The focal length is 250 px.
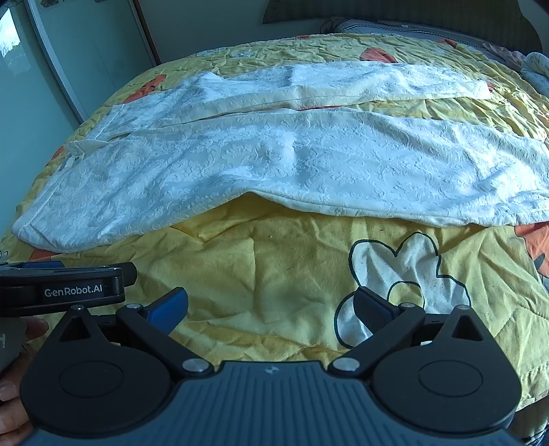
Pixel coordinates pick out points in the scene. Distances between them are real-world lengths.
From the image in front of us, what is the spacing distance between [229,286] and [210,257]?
34 mm

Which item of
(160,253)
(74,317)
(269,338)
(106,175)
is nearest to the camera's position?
(74,317)

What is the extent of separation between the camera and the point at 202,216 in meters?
0.254

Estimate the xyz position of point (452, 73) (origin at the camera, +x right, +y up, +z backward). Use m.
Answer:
(0.435, 0.370, -0.412)

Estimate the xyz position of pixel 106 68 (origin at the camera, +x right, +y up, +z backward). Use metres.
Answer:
(-0.864, 0.845, -0.947)

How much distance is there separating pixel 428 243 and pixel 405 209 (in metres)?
0.038

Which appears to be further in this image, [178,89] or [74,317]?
[178,89]

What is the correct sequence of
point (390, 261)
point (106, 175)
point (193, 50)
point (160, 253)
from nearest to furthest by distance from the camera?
point (390, 261) → point (160, 253) → point (106, 175) → point (193, 50)

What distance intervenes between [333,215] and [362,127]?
0.162 m

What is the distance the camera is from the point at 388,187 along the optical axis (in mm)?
242

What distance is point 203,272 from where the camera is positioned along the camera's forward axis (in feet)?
0.710

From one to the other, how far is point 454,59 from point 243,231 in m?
0.784

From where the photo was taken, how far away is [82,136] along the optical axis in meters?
0.499

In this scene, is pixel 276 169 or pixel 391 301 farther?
pixel 276 169

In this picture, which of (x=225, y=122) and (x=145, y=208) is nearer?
(x=145, y=208)

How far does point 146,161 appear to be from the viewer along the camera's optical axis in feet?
1.054

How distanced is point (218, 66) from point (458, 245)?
2.257 ft

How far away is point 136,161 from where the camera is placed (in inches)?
12.85

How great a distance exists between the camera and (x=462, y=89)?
35.7 cm

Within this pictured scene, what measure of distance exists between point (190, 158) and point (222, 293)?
0.615ft

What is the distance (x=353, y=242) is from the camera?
21.3 centimetres

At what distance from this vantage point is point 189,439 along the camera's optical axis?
0.032 m

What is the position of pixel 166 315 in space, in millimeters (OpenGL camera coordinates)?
(-44, -37, -99)
